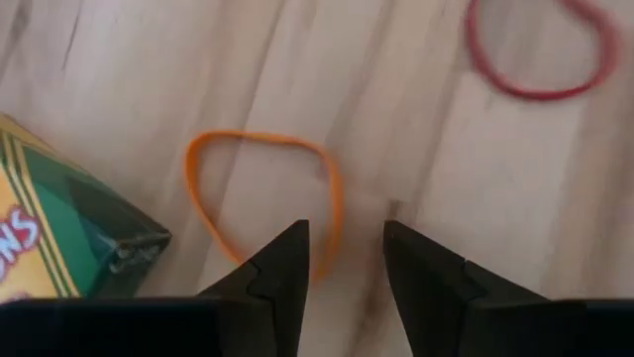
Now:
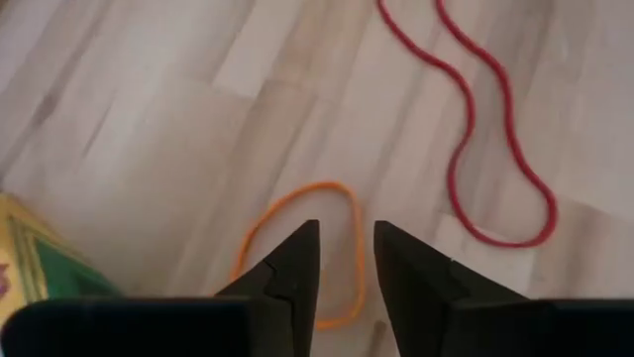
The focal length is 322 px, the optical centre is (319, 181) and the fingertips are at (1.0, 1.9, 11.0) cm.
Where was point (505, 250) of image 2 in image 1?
[544, 103]
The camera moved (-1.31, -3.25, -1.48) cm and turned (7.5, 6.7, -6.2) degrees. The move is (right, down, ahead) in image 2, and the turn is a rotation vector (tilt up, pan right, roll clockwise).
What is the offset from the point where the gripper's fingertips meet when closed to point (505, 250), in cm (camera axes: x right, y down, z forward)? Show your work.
Match in image 1: (544, 103)
Lens distortion: small
Corrected for the turn = (544, 103) rotated by (-7.5, -6.7, 6.2) degrees = (493, 171)
Shift in y = 171 - 250 = -79 px
Pixels from centre = 171 - 181 = -10 px
Depth = (focal length * move down - pixels from centre * move ahead) / shift = (322 * (-3.25) - (-10) * (-1.48)) / (-79) = (-1046.5 - 14.8) / (-79) = -1061.3 / (-79) = 13.4 cm
Right of the camera = (x - centre x) * depth / focal length = (505 - 319) * 13.4 / 322 = 7.7 cm
Down from the camera = (y - centre y) * depth / focal length = (250 - 181) * 13.4 / 322 = 2.9 cm
Offset = (right, down, depth) - fingertips = (7.7, 2.9, 13.4) - (1.0, 1.9, 11.0) = (6.7, 1.0, 2.4) cm
Between the fingers? no
